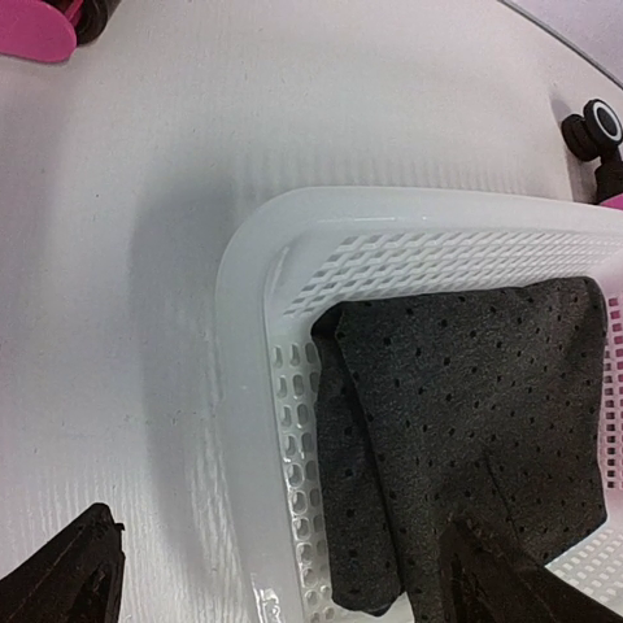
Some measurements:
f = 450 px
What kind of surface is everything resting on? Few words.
a plain white surface
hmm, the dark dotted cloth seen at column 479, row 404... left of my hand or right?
right
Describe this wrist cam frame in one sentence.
A white perforated plastic basket holding a folded dark grey cloth with black dots sits on a white surface, with black gripper tips at the bottom edge and bits of pink and black objects near the top corners.
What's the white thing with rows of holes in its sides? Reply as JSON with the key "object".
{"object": "plastic basket"}
